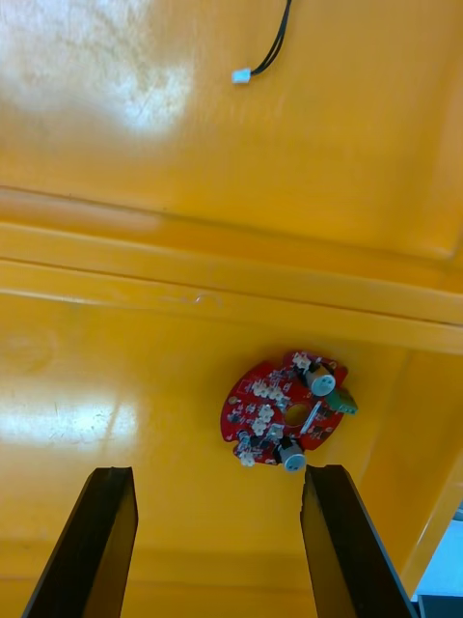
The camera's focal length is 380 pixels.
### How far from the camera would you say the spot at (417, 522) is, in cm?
23.4 cm.

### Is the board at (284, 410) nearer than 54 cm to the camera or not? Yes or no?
Yes.

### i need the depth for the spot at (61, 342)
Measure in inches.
9.3 in.

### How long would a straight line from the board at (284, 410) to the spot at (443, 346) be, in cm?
10.8 cm.

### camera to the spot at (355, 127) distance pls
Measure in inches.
8.1 in.

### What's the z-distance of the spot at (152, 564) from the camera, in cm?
30.9 cm.

